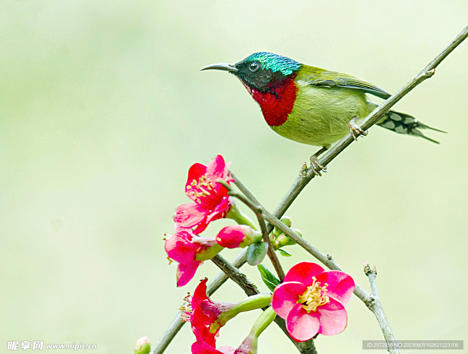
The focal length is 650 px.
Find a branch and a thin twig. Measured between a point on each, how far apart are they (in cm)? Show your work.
Branch: at (357, 289), depth ≈ 29.0 cm
Thin twig: at (262, 224), depth ≈ 24.9 cm
Difference in the image plane ≈ 5.5 cm
Depth difference = 29.0 - 24.9 = 4.1 cm
Straight-line distance = √(difference in the image plane² + depth difference²) = √(5.5² + 4.1²) = 6.9 cm
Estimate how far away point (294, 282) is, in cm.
25.4
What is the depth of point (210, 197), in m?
0.27
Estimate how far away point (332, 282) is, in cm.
26.0
